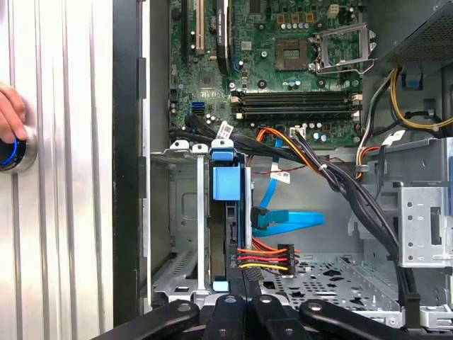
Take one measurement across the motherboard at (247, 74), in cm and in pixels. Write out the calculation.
Physical size ≈ 24.3 cm
Endpoints: (170, 74), (359, 74)
Size in the image = 359 − 170 = 189 px
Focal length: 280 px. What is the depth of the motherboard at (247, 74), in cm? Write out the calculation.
Depth = focal length × physical size ÷ size in the image = 280 × 24.3 ÷ 189 = 36.0 cm
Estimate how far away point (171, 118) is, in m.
0.367
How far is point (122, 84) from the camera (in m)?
0.211
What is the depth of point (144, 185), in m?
0.215
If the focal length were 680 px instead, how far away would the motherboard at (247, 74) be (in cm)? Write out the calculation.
Depth = focal length × physical size ÷ size in the image = 680 × 24.3 ÷ 189 = 87.4 cm
